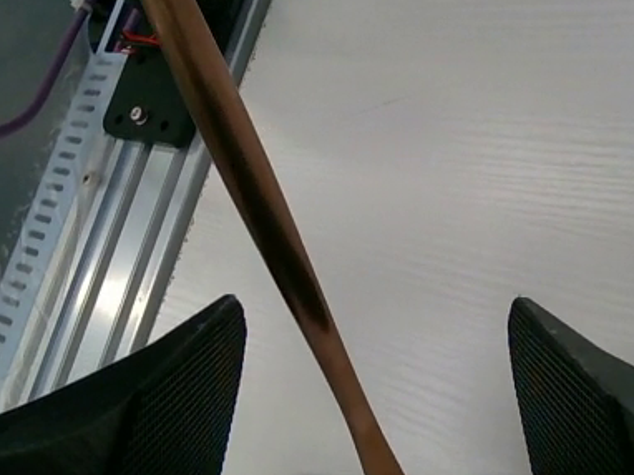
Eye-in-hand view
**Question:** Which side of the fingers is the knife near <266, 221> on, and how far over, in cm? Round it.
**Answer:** Left 2 centimeters.

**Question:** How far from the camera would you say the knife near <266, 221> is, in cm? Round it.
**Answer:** 12 centimeters.

